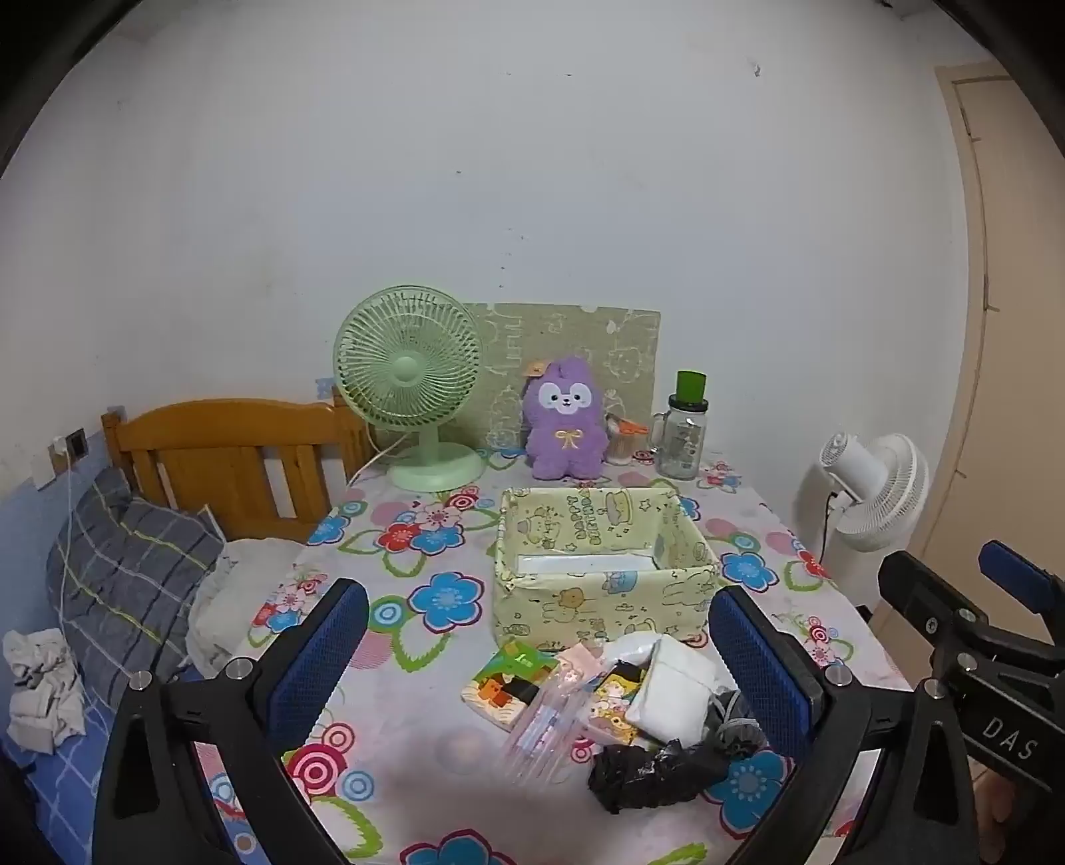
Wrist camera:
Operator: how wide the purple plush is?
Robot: 13.0 centimetres
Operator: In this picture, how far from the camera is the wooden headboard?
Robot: 75.0 centimetres
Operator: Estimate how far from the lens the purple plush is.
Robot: 68.8 centimetres
